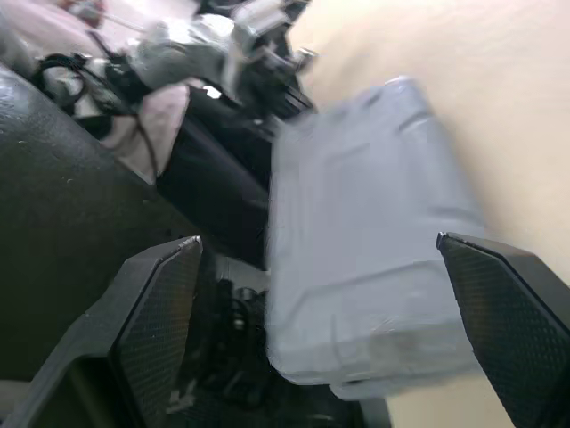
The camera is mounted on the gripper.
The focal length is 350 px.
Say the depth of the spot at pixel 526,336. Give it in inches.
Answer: 2.6 inches
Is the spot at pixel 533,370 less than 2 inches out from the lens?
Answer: no
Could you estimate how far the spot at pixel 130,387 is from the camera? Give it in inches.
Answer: 2.3 inches
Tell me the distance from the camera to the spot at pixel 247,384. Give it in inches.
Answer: 11.3 inches
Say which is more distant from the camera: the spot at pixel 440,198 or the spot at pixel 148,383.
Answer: the spot at pixel 440,198
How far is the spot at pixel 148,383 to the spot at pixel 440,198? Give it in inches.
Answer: 7.2 inches
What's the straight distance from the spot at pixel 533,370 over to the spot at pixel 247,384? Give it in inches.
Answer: 10.3 inches
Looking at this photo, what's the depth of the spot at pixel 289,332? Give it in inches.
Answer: 8.4 inches
